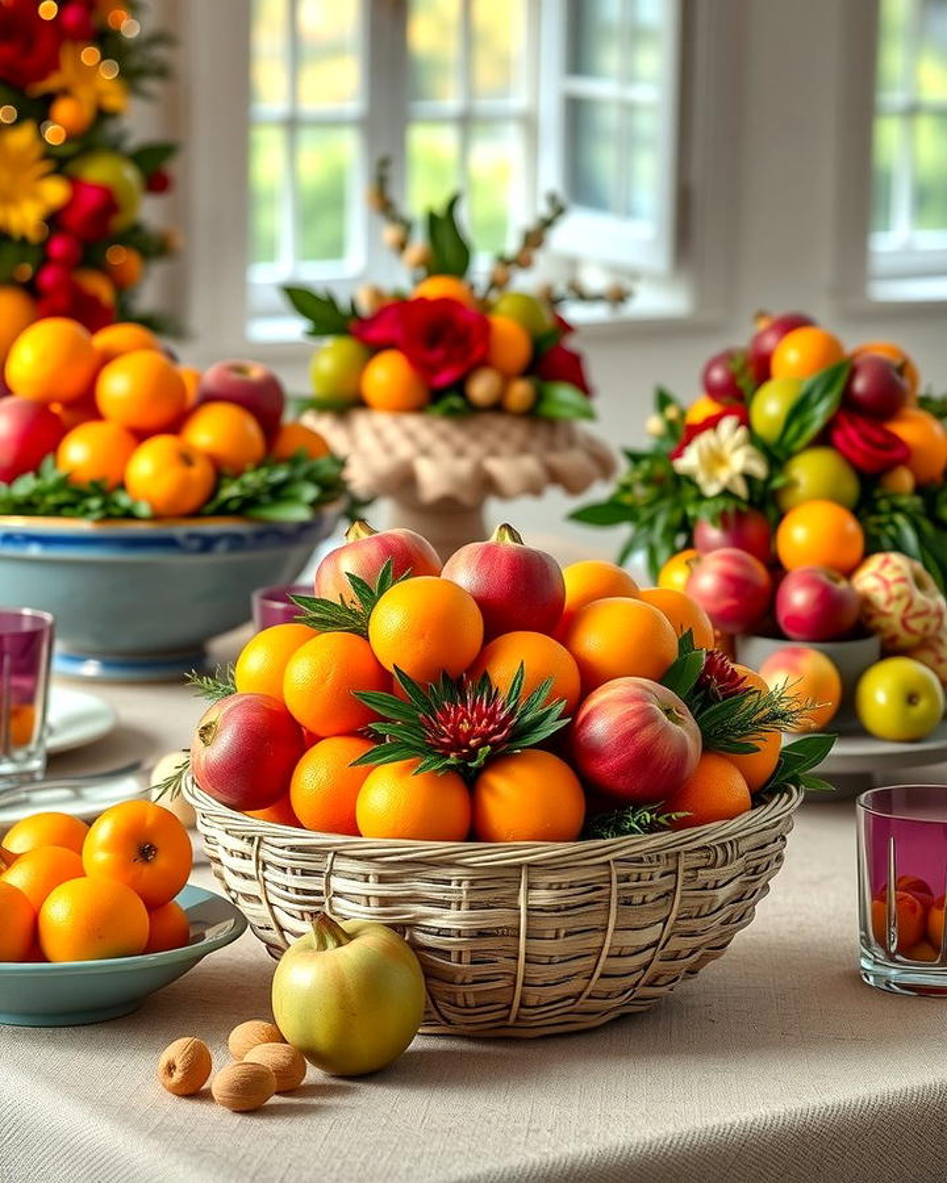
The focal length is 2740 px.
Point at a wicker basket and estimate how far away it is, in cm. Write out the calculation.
Pixel: (517, 907)
Opposite edges: (228, 891), (749, 918)
Size in pixels = √((749 - 228)² + (918 - 891)²) = 522 px
Physical size ≈ 31.2 cm
Distance = focal length × physical size / size in pixels = 2740 × 31.2 / 522 = 163.8 cm
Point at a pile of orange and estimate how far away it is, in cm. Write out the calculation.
Pixel: (459, 649)
Opposite edges: (238, 693), (763, 689)
Size in pixels = √((763 - 238)² + (693 - 689)²) = 525 px
Physical size ≈ 31.7 cm
Distance = focal length × physical size / size in pixels = 2740 × 31.7 / 525 = 165.4 cm
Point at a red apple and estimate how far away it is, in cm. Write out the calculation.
Pixel: (635, 740)
Opposite edges: (576, 714), (695, 768)
Size in pixels = √((695 - 576)² + (768 - 714)²) = 131 px
Physical size ≈ 7.7 cm
Distance = focal length × physical size / size in pixels = 2740 × 7.7 / 131 = 161.1 cm
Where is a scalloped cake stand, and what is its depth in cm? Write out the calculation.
Pixel: (459, 463)
Opposite edges: (304, 421), (614, 468)
Size in pixels = √((614 - 304)² + (468 - 421)²) = 314 px
Physical size ≈ 34.4 cm
Distance = focal length × physical size / size in pixels = 2740 × 34.4 / 314 = 300.2 cm
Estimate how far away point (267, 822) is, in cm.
166.0
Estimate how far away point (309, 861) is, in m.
1.636
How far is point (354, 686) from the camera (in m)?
1.660
